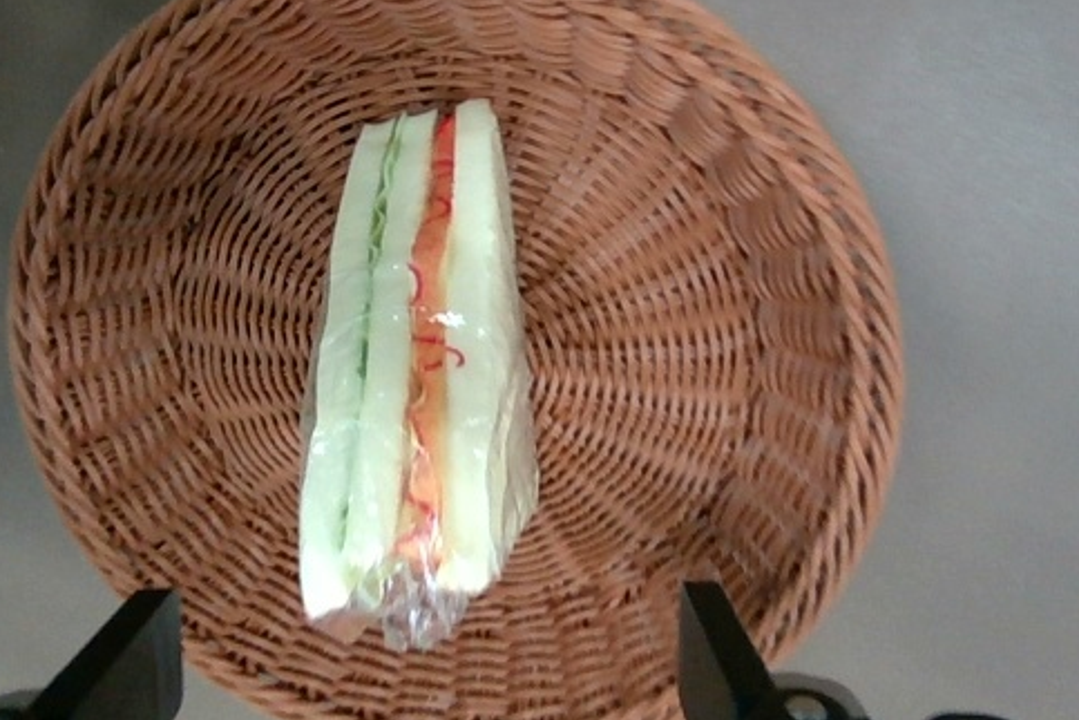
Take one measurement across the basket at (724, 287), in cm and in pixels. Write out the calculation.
Actual size ≈ 28.6 cm
Edge pixels: (135, 34), (782, 654)
Apparent size = √((782 - 135)² + (654 - 34)²) = 896 px
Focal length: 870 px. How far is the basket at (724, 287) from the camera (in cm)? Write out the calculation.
Distance = focal length × actual size / apparent size = 870 × 28.6 / 896 = 27.8 cm
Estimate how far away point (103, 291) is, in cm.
30.3
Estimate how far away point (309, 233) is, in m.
0.311
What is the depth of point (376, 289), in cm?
24.5
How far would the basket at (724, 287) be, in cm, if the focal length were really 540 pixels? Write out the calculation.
Distance = focal length × actual size / apparent size = 540 × 28.6 / 896 = 17.2 cm
